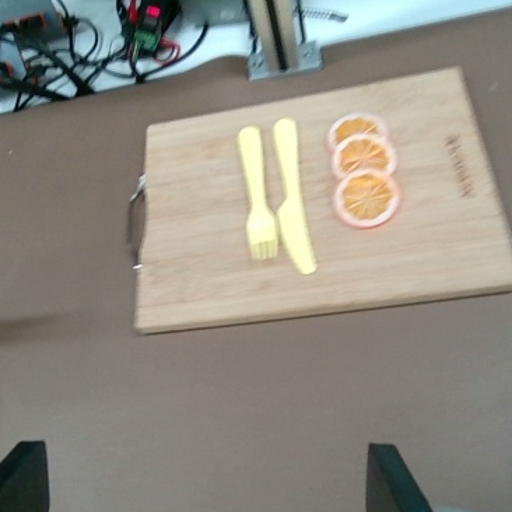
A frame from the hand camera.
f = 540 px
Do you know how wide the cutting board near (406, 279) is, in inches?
About 12.9 in.
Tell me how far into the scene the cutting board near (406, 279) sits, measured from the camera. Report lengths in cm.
About 45.3 cm.
